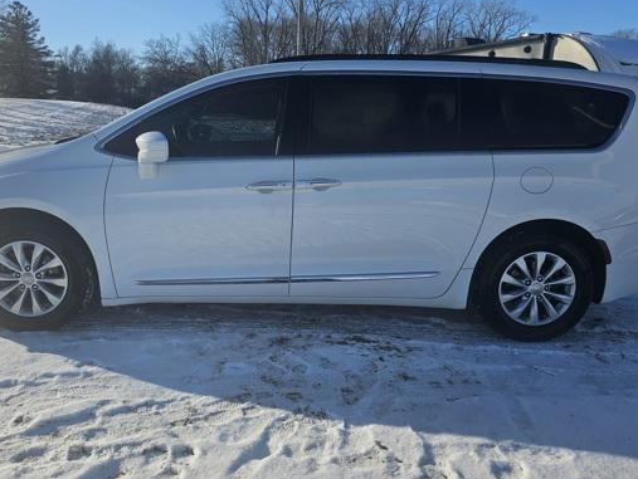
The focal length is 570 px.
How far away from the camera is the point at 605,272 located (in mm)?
3992

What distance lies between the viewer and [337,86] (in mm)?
3815

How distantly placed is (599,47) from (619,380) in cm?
703

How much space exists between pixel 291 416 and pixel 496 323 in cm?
174

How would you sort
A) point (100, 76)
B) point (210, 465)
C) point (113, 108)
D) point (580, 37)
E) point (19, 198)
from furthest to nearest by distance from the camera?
point (100, 76)
point (113, 108)
point (580, 37)
point (19, 198)
point (210, 465)

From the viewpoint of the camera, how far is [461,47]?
11.5 metres

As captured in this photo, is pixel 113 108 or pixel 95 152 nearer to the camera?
pixel 95 152

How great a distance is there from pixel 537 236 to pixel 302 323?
5.67ft

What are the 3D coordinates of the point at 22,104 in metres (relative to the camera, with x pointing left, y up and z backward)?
(18.04, 8.18, -33.39)

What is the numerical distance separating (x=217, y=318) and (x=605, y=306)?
320 cm

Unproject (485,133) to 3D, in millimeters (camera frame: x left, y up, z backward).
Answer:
(-1113, 712, -3848)

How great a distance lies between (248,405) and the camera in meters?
3.08

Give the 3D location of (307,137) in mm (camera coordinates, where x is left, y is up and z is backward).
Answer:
(77, 680, -3760)

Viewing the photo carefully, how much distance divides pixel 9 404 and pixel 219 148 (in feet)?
6.38

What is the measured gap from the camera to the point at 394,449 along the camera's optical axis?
278 centimetres

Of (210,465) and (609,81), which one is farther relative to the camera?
(609,81)

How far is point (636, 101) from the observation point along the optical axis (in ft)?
12.8

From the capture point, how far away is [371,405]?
315 centimetres

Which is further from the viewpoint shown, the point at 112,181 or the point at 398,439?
the point at 112,181

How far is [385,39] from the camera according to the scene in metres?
56.6

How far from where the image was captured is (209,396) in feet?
10.3

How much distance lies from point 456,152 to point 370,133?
583mm

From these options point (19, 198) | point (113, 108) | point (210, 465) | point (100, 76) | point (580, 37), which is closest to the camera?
point (210, 465)
